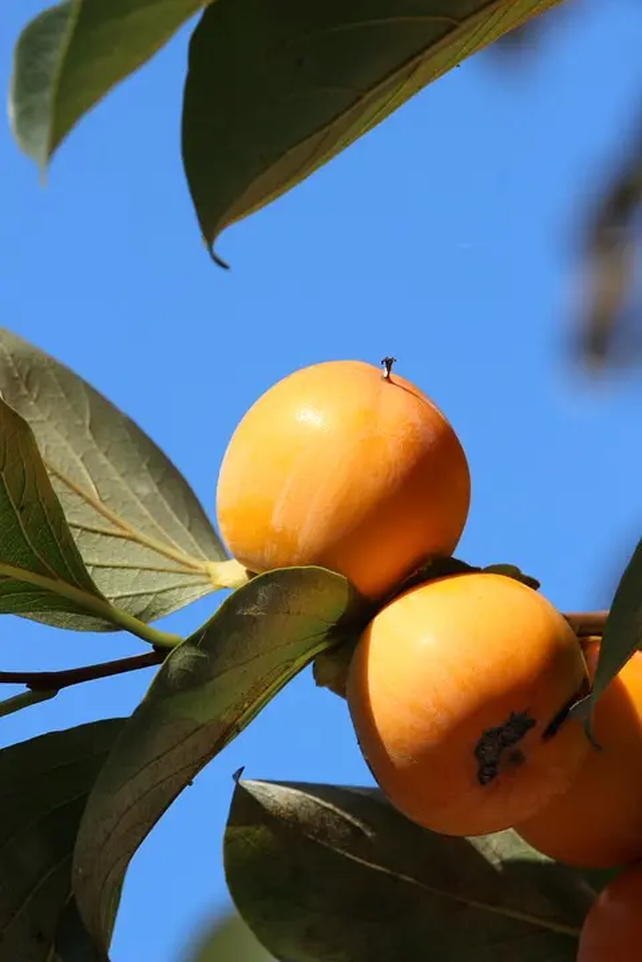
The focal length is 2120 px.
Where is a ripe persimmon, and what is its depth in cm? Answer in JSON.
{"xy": [470, 702], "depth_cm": 50.0}
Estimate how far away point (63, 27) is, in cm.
43.7
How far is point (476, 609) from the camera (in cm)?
50.9
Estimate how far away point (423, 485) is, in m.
0.54
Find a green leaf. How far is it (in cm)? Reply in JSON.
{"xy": [202, 714], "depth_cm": 50.6}
